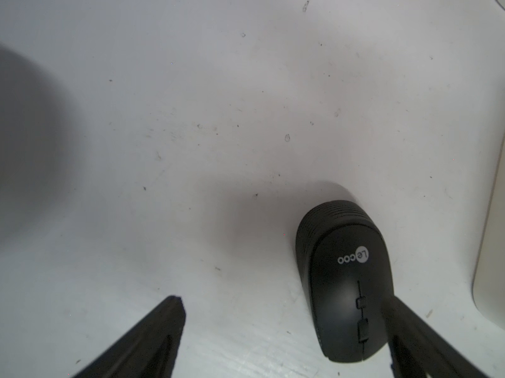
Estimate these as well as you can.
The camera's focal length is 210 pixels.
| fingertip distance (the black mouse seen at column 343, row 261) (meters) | 0.049 |
